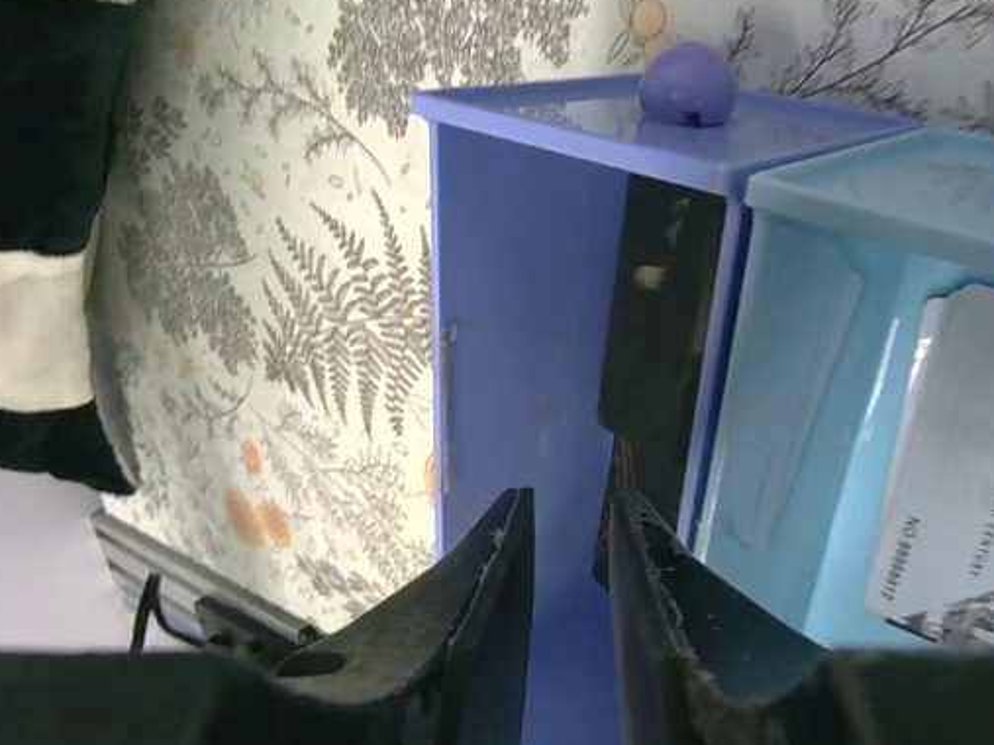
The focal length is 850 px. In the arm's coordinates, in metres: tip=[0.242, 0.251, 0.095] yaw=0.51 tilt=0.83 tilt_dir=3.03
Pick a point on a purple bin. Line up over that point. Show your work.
Purple bin: pixel (520, 316)
Spot straight below the gripper: (817, 360)
Offset right in the image ≈ -0.055 m
Offset up in the image ≈ 0.012 m
Image right, in the arm's axes = (cos(yaw), sin(yaw)) = (cos(0.51), sin(0.51)) = (0.873, 0.488)
Image up, in the arm's axes = (-sin(yaw), cos(yaw)) = (-0.488, 0.873)
Move = offset right * image right + offset up * image up = -0.055 * (0.873, 0.488) + 0.012 * (-0.488, 0.873) = (-0.054, -0.016) m
Goal = tip + move = (0.242, 0.251) + (-0.054, -0.016) = (0.188, 0.235) m
Length of the move = sqrt((-0.054)^2 + (-0.016)^2) = 0.056 m
Lined up before the move (within 0.02 m)? 0.056 >= 0.02, so no
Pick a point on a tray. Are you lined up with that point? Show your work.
Tray: pixel (559, 116)
Spot straight below the gripper: (817, 360)
Offset right in the image ≈ -0.024 m
Offset up in the image ≈ 0.062 m
Image right, in the arm's axes = (cos(yaw), sin(yaw)) = (cos(0.51), sin(0.51)) = (0.873, 0.488)
Image up, in the arm's axes = (-sin(yaw), cos(yaw)) = (-0.488, 0.873)
Move = offset right * image right + offset up * image up = -0.024 * (0.873, 0.488) + 0.062 * (-0.488, 0.873) = (-0.051, 0.042) m
Goal = tip + move = (0.242, 0.251) + (-0.051, 0.042) = (0.191, 0.293) m
Length of the move = sqrt((-0.051)^2 + 0.042^2) = 0.066 m
Lined up (within 0.02 m)? 0.066 >= 0.02, so no
